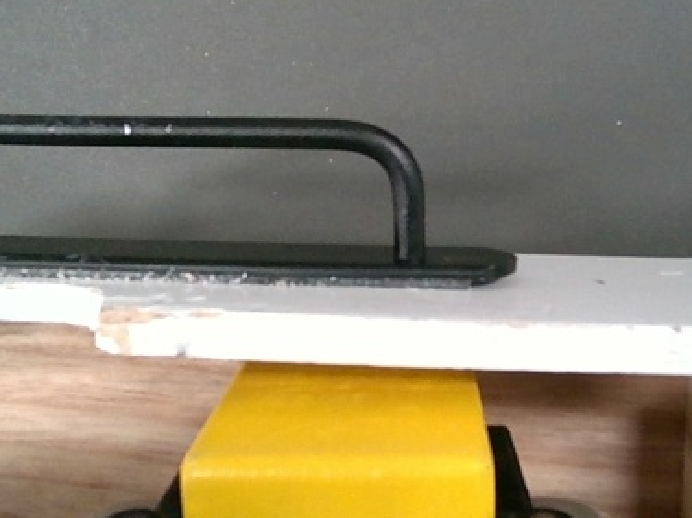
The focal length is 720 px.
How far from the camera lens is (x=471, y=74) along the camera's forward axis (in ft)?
0.961

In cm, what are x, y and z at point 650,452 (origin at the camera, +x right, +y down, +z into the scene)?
(8.7, 5.5, 20.0)

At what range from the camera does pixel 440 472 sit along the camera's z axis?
4.29 inches

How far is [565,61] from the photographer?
28.8cm

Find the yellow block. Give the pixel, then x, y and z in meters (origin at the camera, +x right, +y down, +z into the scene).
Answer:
[338, 496], at (-0.001, 0.036, 0.110)

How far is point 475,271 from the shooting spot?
0.509 ft

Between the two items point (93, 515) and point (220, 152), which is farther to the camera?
point (220, 152)

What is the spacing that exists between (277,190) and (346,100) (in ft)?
0.160

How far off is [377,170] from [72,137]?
15.9 cm

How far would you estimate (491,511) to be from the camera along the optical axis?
11.1 cm

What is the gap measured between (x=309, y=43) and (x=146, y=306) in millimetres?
185

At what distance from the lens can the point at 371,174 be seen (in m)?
0.304

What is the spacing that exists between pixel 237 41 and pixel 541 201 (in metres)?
0.146

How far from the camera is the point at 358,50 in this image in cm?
29.5

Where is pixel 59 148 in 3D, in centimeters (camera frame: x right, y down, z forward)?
(-12.4, -4.8, 31.5)

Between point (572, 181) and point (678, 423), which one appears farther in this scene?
point (572, 181)

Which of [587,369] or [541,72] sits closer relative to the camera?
[587,369]

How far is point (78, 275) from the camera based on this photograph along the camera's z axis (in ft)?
0.526
